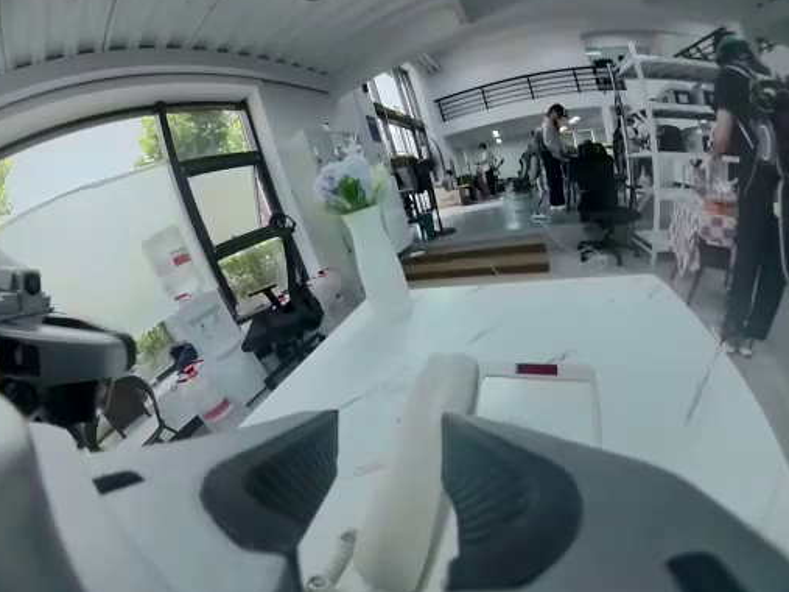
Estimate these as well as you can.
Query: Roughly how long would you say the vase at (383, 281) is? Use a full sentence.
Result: The span of the vase at (383, 281) along its longest direction is 23 centimetres.
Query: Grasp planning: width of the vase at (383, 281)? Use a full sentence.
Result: The vase at (383, 281) is roughly 8 centimetres across.
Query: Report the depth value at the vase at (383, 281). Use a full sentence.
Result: In camera coordinates, the vase at (383, 281) has a depth of 47 centimetres.
